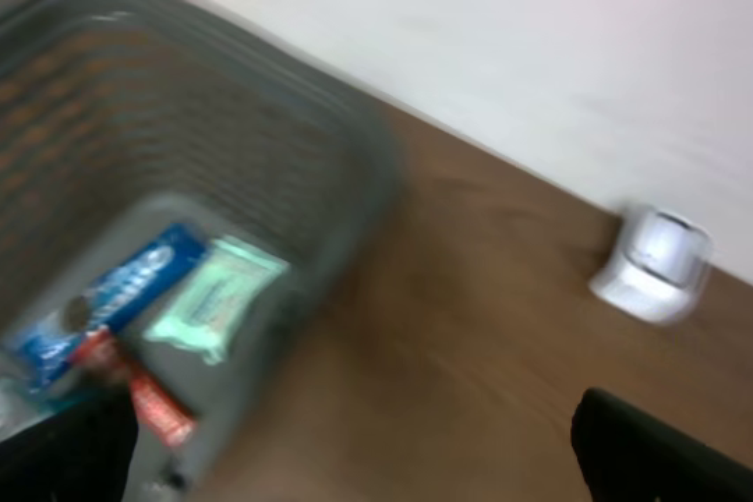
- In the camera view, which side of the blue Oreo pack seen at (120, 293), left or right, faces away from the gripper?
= left
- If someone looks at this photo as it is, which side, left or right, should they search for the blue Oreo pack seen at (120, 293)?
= left
